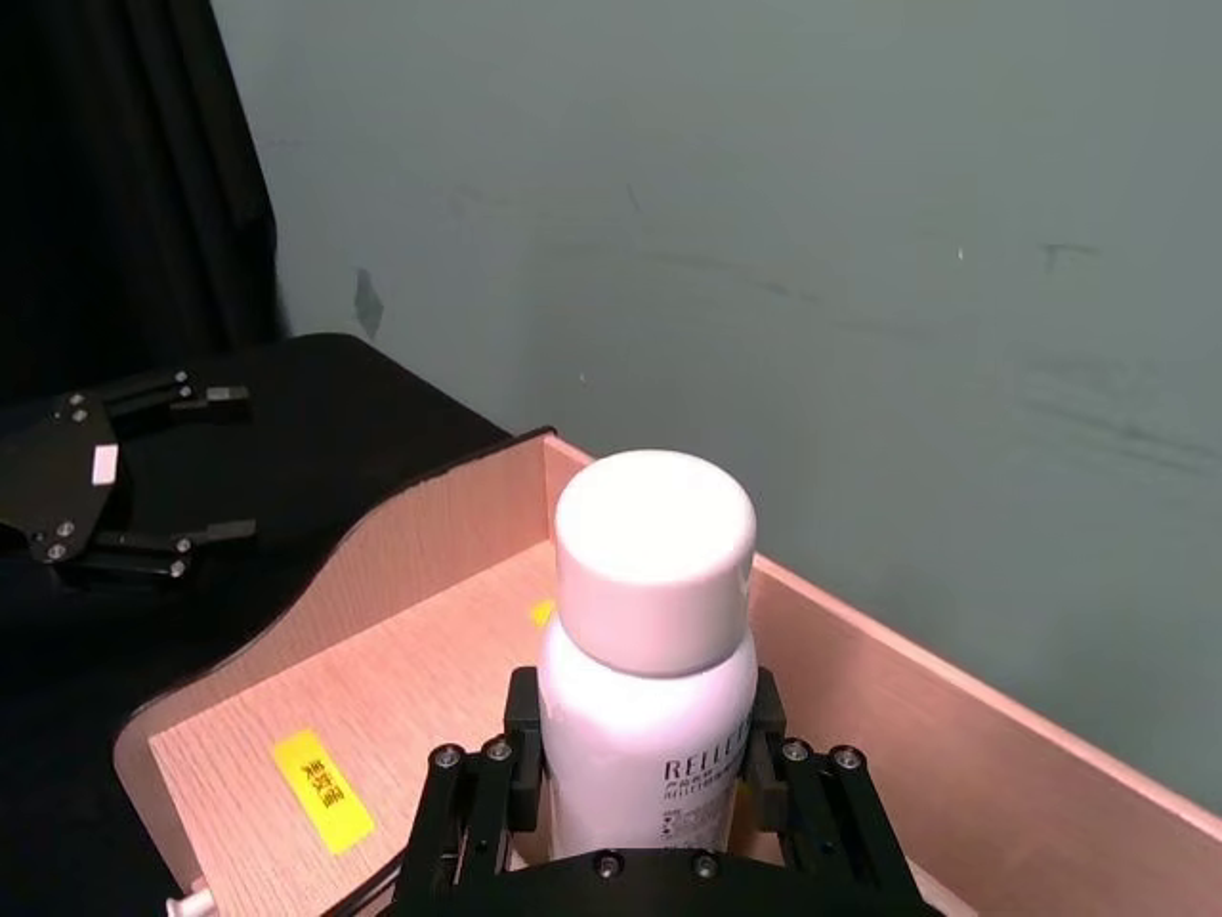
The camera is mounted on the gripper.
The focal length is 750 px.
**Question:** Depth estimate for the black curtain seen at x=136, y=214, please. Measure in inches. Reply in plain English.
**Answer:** The black curtain seen at x=136, y=214 is at a depth of 32.1 inches.

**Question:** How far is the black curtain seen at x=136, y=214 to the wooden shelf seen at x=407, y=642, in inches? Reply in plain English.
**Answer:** The wooden shelf seen at x=407, y=642 lies at a distance from the black curtain seen at x=136, y=214 of about 30.0 inches.

